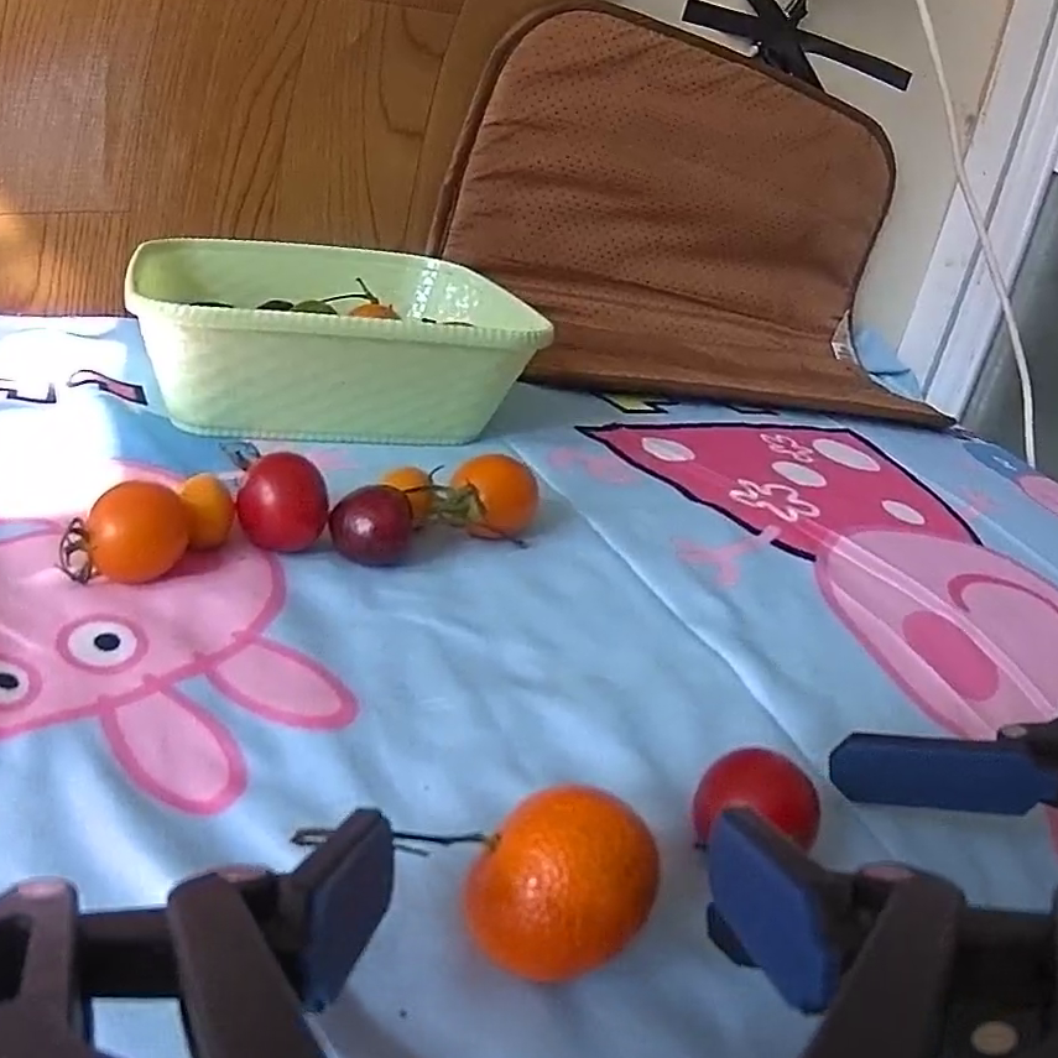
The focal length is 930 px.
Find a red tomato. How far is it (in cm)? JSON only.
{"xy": [752, 777], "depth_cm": 19.9}
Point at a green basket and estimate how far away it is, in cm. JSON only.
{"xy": [236, 369], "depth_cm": 31.4}
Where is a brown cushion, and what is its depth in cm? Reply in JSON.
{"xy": [670, 196], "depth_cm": 59.6}
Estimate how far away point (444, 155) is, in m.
0.532
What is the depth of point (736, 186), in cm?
61.5
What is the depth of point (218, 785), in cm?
18.9
